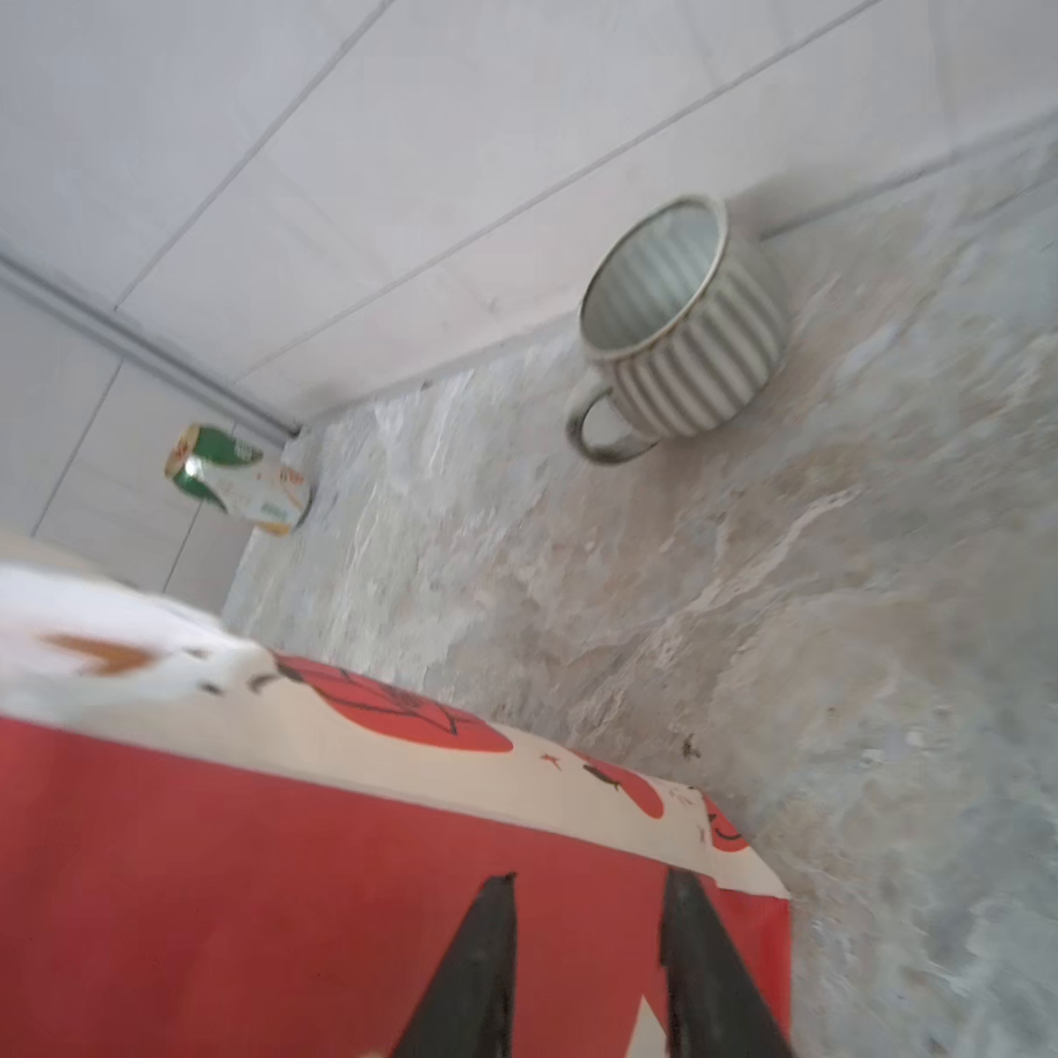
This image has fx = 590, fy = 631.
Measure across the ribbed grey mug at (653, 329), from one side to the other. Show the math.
True size ≈ 10.8 cm
Edges: (597, 270), (735, 415)
Apparent size = sqrt((735 - 597)^2 + (415 - 270)^2) = 200 px
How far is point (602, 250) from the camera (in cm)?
42.7
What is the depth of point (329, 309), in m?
0.552
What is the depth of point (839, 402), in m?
0.289
